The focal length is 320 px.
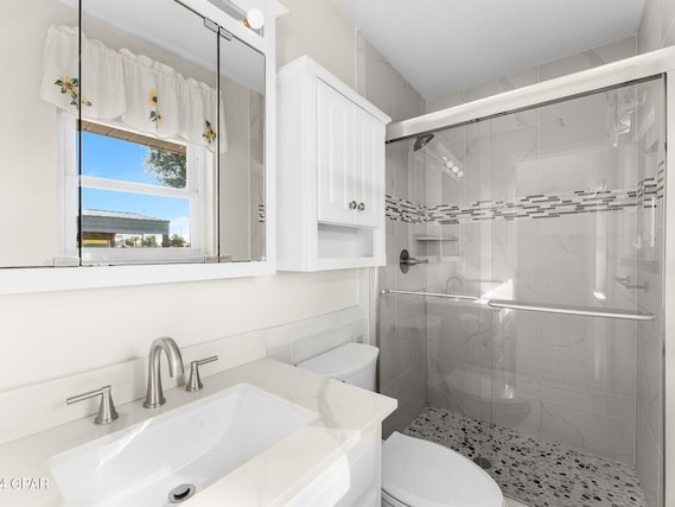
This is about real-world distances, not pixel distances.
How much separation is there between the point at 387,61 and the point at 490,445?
2.33m

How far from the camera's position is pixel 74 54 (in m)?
0.75

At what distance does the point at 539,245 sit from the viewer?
1674 mm

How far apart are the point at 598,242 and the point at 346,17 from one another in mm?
1718

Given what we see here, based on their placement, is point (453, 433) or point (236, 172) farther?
point (453, 433)

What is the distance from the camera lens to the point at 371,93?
73.9 inches

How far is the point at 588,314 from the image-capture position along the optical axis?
1536 mm

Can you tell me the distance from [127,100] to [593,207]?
1.93m

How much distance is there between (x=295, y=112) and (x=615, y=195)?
4.92ft

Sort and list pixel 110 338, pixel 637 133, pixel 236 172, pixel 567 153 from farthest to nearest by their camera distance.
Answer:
pixel 567 153 → pixel 637 133 → pixel 236 172 → pixel 110 338

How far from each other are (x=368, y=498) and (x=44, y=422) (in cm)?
81

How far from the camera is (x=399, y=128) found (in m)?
1.81

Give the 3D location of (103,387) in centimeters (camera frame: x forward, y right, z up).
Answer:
(77, -56, -32)

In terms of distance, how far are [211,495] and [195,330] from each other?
1.88ft

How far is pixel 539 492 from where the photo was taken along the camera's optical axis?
1522 millimetres

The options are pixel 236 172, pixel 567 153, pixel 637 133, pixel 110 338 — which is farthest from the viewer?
pixel 567 153

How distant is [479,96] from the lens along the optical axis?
2.27m

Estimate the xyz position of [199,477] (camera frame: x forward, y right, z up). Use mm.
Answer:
(809, -347, -567)

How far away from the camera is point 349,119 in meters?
1.37

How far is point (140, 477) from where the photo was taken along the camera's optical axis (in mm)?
741

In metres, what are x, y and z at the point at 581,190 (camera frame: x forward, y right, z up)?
(1.57, 1.23, 0.32)

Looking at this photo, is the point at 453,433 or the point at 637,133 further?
the point at 453,433

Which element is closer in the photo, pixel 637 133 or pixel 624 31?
pixel 637 133
